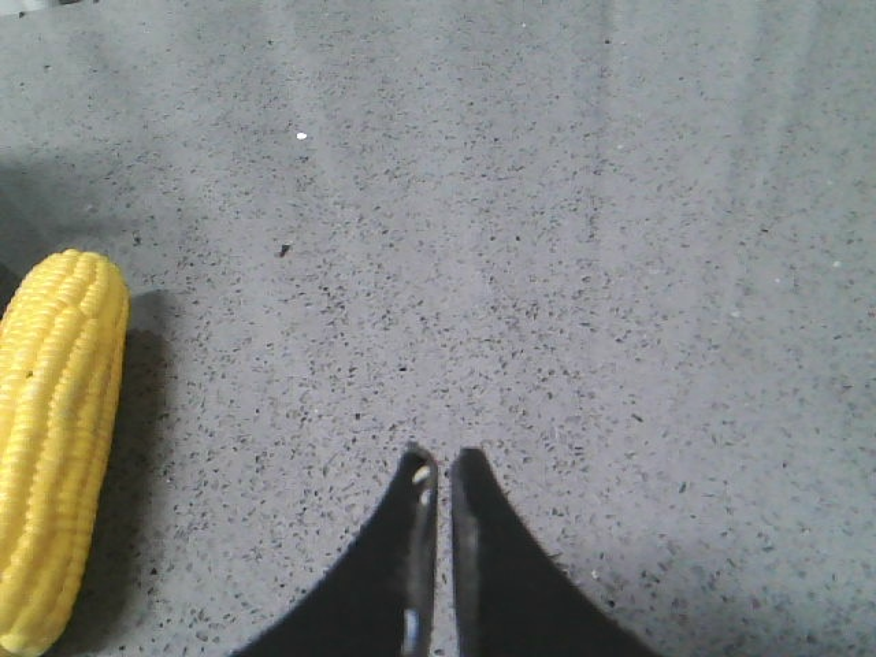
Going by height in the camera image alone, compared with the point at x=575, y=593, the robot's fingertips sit higher.
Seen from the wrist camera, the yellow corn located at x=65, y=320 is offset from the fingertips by 136 mm left.
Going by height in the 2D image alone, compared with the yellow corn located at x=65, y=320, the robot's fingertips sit lower.
